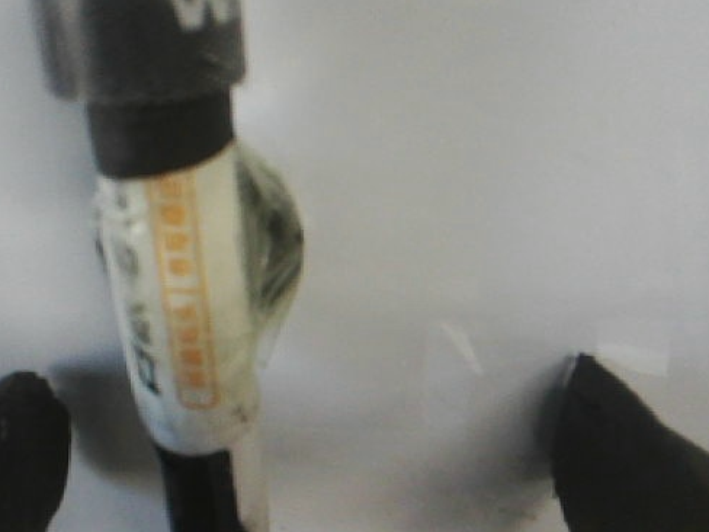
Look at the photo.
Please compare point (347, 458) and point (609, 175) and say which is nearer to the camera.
point (609, 175)

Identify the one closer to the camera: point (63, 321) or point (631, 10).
point (631, 10)

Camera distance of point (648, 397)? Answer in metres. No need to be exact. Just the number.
0.13

